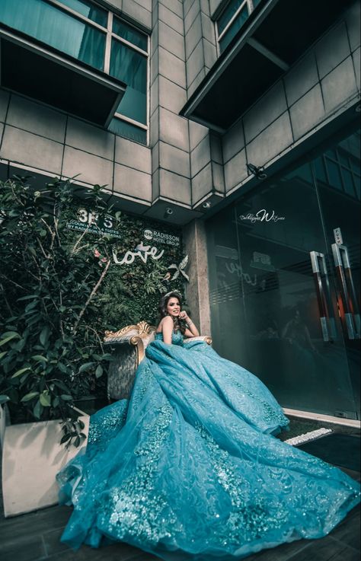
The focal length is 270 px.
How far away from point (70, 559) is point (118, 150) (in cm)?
495

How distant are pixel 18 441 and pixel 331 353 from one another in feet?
9.88

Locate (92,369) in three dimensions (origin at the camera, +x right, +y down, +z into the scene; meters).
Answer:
(-1.19, 1.20, 3.66)

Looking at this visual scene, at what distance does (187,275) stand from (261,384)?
277cm

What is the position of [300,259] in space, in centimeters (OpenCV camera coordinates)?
(154, -26, 347)

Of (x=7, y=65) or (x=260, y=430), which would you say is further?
(x=7, y=65)

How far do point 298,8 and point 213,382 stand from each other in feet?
13.9

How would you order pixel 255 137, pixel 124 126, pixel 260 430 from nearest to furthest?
pixel 260 430, pixel 255 137, pixel 124 126

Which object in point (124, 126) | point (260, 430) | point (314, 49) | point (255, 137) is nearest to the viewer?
point (260, 430)

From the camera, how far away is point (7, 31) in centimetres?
341

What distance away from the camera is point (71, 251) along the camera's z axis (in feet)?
7.17

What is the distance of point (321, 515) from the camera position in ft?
3.92

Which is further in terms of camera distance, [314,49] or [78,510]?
[314,49]

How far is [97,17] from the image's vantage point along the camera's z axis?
5316 mm

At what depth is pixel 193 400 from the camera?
2133 mm

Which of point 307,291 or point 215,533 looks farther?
point 307,291

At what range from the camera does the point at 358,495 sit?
47.1 inches

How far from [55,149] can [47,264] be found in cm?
300

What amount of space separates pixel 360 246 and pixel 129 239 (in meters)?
3.53

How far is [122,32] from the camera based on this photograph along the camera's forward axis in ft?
18.4

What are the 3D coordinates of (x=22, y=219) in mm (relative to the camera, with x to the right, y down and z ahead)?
(-1165, -449, 1998)

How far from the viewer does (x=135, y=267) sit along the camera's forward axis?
484cm

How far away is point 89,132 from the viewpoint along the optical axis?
4445mm
